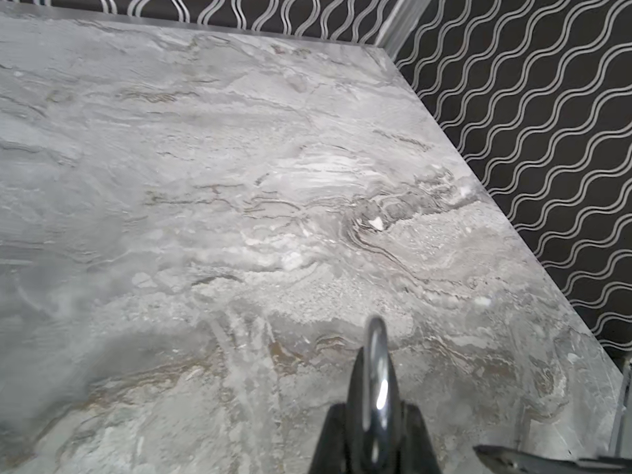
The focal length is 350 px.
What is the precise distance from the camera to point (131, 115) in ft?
1.184

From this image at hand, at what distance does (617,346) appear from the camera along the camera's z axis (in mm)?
535

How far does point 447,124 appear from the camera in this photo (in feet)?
2.243

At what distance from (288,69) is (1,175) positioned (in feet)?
1.092

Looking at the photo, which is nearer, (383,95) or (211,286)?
(211,286)

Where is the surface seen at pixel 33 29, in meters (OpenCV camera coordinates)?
(-0.249, -0.176, 0.362)

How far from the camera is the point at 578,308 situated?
1.873ft

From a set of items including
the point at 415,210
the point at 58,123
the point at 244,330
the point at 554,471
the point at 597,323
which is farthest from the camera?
the point at 597,323

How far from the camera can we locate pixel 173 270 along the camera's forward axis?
30.6 cm

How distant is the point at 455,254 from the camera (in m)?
0.469

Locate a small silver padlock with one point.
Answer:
[378, 367]

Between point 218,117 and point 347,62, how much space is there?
293mm

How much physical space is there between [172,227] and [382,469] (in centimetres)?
28.8

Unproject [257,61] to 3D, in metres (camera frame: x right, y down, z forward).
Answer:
(-0.074, -0.221, 0.484)

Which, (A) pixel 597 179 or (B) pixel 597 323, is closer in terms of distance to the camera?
(A) pixel 597 179

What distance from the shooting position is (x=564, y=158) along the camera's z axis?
0.522 metres

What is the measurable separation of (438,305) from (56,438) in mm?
343

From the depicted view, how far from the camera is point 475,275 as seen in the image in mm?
466
